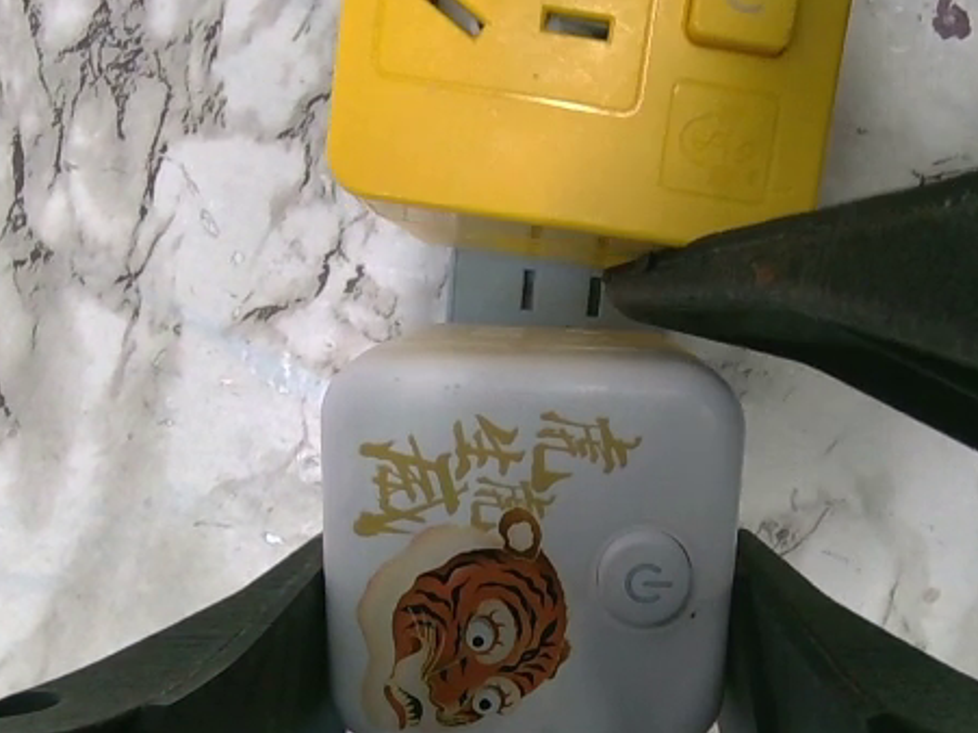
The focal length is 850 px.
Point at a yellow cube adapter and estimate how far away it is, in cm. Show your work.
Pixel: (597, 87)
Edges: (335, 87), (833, 87)
Apparent span = 833 - 335 = 498 px
Physical span ~ 5.9 cm
Distance = focal length * physical span / apparent span = 850 * 5.9 / 498 = 10.1 cm
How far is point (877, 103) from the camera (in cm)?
18.5
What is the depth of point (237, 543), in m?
0.20
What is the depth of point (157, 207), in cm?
18.3
